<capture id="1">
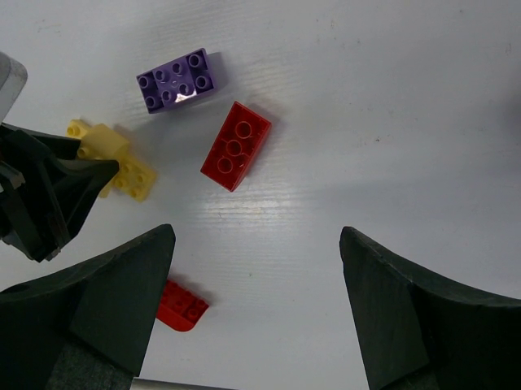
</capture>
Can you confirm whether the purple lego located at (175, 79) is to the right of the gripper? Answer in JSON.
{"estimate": false}
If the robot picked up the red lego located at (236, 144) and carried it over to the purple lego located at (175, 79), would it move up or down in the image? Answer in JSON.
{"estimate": "up"}
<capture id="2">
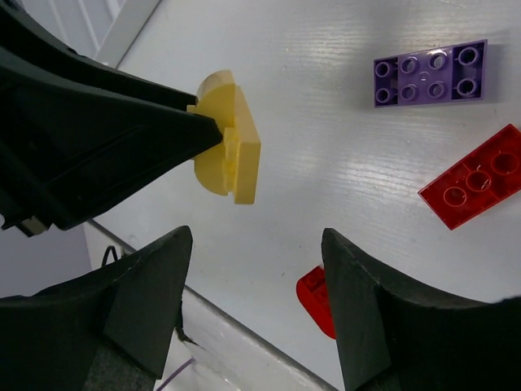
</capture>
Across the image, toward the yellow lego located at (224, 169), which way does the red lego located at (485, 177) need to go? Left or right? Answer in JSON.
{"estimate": "left"}
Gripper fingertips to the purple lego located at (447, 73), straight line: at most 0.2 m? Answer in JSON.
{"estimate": true}
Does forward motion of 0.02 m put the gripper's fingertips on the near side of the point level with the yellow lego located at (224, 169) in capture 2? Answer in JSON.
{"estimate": true}
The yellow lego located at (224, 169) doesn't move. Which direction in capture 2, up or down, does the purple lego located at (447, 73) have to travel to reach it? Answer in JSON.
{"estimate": "down"}
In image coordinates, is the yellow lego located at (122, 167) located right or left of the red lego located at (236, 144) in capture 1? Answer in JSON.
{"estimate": "left"}
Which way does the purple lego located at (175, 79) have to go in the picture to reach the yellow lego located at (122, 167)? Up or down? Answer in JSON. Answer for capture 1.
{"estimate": "down"}
